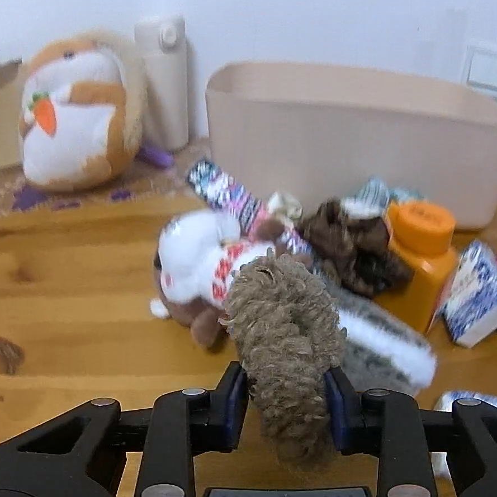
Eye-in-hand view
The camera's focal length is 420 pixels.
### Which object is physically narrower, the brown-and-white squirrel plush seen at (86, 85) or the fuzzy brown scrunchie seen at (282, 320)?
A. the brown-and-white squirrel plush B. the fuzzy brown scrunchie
B.

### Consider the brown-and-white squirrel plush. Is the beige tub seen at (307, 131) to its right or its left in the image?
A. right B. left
A.

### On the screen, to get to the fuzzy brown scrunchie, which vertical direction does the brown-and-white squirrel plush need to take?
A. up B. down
B.

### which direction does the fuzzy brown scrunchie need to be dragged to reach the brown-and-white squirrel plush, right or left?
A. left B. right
A.

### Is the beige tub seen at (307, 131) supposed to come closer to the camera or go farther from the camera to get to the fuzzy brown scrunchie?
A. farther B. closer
B.

